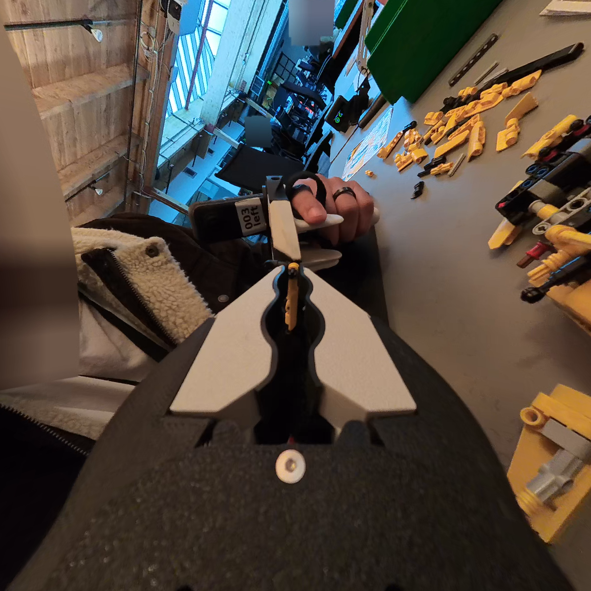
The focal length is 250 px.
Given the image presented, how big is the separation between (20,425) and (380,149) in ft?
1.769

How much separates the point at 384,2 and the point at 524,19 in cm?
74.3

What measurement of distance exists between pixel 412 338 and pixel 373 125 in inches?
20.65

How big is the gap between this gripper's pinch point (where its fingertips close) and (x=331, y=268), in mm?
201

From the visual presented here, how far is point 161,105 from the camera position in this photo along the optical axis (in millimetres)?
4433

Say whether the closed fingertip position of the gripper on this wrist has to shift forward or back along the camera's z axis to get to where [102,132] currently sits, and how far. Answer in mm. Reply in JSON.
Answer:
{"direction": "forward", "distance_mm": 4010}

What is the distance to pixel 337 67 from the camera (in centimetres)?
240.5

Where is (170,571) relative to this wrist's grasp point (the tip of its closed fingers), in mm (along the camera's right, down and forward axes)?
(-18, 57, -114)

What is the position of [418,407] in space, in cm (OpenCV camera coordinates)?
(3.2, 2.9, 6.4)

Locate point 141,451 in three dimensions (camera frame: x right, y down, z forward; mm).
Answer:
(-34, 35, 56)

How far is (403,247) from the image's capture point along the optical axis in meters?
0.274

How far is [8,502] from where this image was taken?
174 millimetres

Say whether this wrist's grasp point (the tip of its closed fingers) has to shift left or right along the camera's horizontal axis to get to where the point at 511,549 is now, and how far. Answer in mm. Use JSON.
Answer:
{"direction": "right", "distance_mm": 38}

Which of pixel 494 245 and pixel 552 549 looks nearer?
pixel 552 549

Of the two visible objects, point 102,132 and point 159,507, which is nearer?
point 159,507

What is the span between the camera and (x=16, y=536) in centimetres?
16.8

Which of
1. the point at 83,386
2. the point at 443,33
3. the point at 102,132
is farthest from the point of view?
the point at 102,132

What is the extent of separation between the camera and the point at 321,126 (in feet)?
4.217

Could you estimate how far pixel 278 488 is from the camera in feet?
0.153

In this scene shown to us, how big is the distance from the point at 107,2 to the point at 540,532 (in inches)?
218.01

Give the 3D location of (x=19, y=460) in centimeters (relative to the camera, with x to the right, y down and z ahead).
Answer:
(-20.9, 12.5, 18.8)

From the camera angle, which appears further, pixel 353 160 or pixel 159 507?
pixel 353 160

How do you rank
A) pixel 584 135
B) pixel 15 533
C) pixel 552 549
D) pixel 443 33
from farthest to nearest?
pixel 443 33
pixel 15 533
pixel 584 135
pixel 552 549

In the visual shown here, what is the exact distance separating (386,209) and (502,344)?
238 mm

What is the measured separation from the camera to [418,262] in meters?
0.243

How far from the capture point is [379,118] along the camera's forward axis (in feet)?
1.736

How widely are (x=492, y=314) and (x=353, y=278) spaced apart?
150 millimetres
